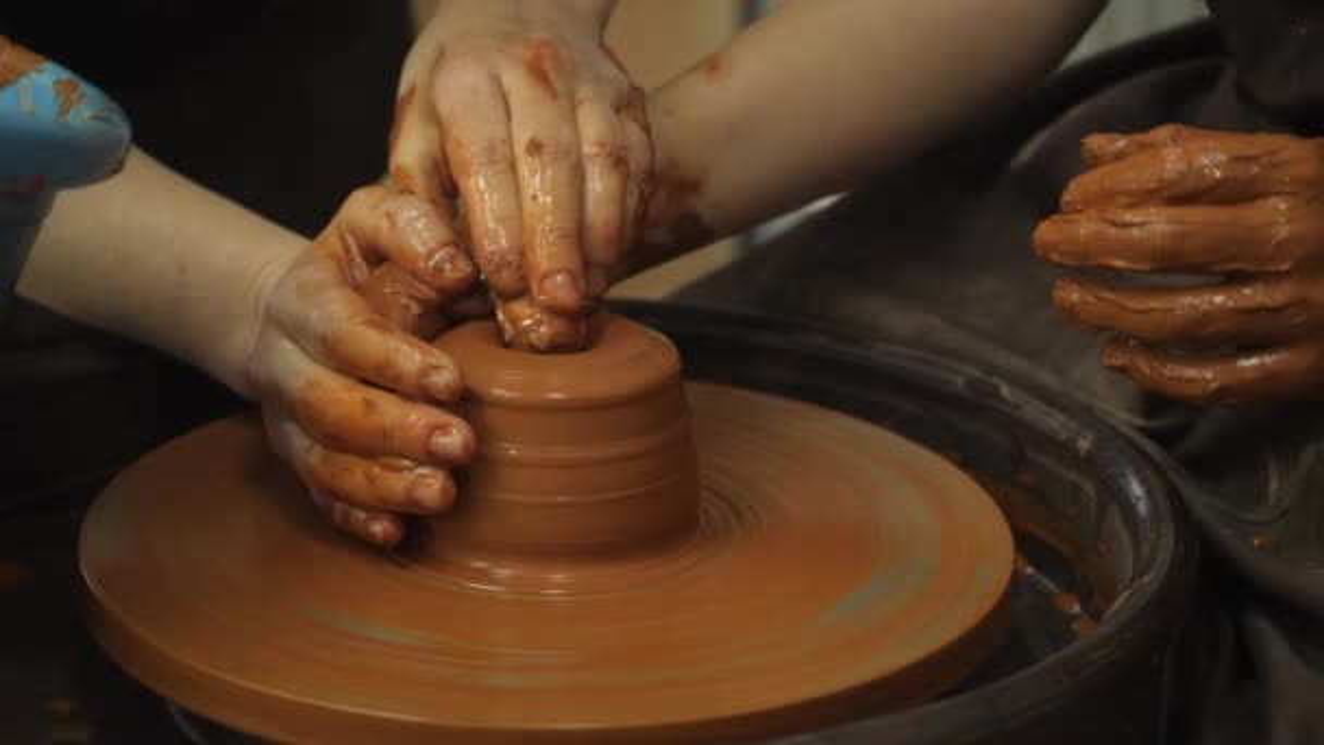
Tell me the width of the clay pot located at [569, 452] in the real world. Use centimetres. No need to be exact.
12 centimetres
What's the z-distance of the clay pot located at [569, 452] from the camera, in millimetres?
1010 millimetres
